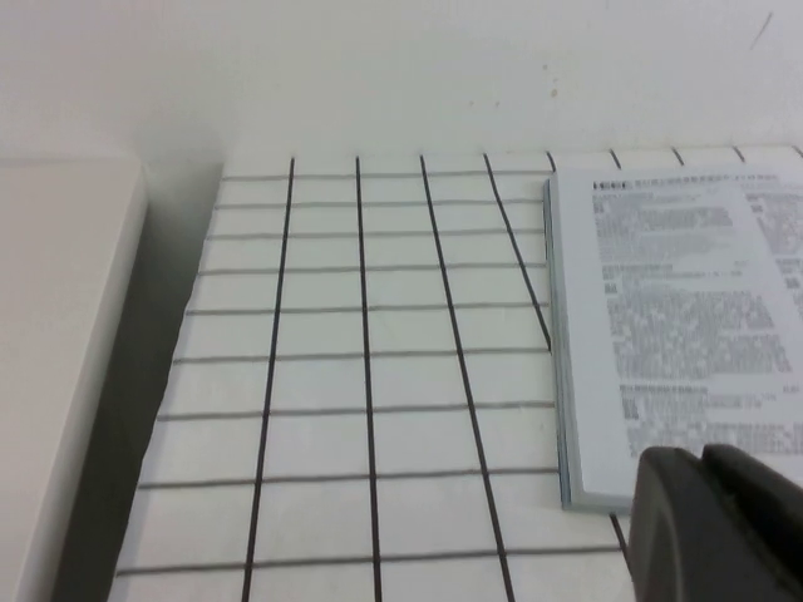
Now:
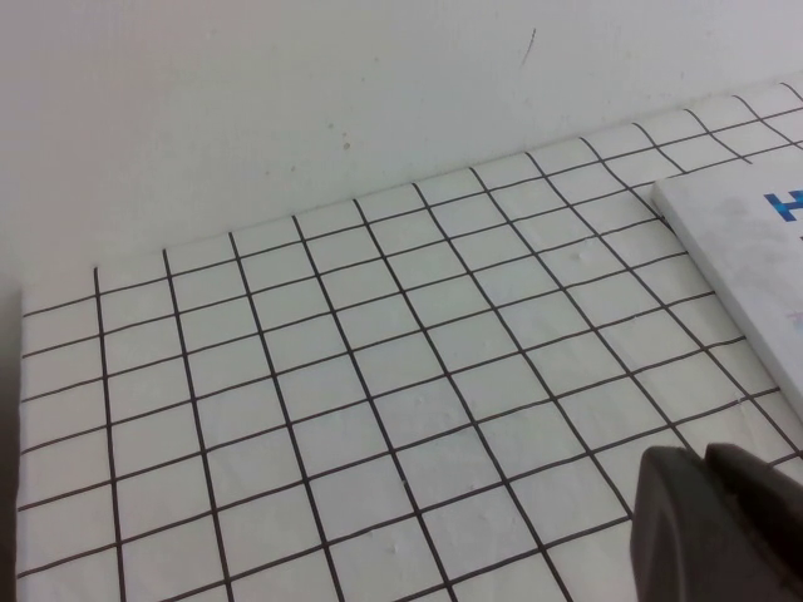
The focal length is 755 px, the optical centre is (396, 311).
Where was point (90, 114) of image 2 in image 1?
out of view
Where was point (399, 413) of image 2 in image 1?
[565, 321]
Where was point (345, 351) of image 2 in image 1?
[517, 264]
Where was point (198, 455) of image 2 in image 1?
[360, 311]
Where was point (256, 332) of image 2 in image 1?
[432, 234]
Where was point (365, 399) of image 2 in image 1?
[532, 304]
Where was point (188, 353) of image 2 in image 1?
[365, 236]
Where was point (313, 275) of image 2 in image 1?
[495, 203]
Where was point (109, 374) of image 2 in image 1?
[290, 236]
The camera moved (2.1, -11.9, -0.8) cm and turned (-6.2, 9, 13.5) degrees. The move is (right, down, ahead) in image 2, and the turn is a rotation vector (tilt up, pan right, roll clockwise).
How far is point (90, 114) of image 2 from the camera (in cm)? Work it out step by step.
Same point in image 1: out of view, so can't triangulate
Depth: about 50.3 cm
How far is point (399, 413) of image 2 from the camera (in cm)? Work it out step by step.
Same point in image 1: (565, 321)
Lens distortion: small
Without the rotation = (565, 321) rotated by (6.2, -9, -13.5) degrees = (434, 215)
Parallax in y = 215 - 413 = -198 px
Pixels from centre = 215 - 311 = -96 px
Depth = (focal length * move down - pixels from centre * move ahead) / parallax = (755 * (-11.9) - (-96) * (-0.8)) / (-198) = (-8984.5 - 76.8) / (-198) = -9061.3 / (-198) = 45.8 cm
